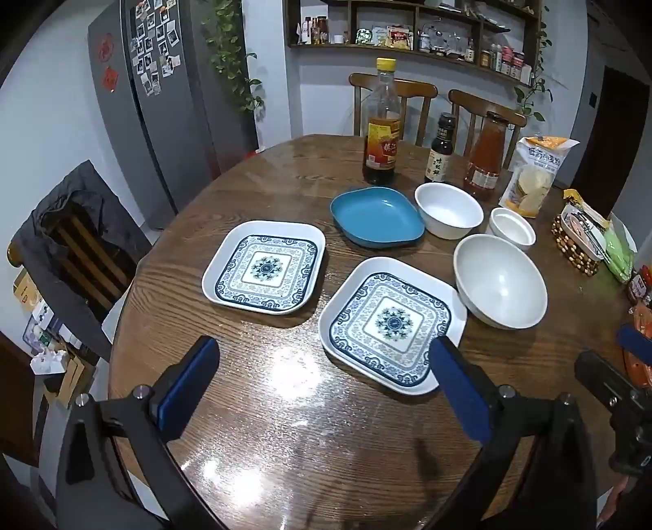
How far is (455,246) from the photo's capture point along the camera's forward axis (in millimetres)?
346

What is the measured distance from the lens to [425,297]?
28.7 centimetres

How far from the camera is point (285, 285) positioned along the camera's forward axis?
298 millimetres

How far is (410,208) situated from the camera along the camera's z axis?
366mm

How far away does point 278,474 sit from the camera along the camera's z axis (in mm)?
164

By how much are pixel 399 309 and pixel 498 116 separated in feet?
1.26

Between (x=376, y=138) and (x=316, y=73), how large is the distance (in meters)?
1.14

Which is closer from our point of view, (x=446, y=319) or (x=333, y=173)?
(x=446, y=319)

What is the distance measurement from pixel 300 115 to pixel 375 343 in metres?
1.47

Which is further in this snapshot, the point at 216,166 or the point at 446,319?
the point at 216,166

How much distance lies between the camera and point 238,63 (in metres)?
0.89

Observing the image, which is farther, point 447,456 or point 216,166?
point 216,166

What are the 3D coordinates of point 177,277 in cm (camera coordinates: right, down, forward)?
(-21.5, 1.6, 31.3)

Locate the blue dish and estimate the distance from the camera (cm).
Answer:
[377,216], 38.3 cm

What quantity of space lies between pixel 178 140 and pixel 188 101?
22.8cm

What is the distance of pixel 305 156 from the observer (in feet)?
1.79

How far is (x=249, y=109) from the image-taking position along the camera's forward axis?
3.602 ft

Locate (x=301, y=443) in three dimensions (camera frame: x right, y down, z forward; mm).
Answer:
(-23, 161, 186)
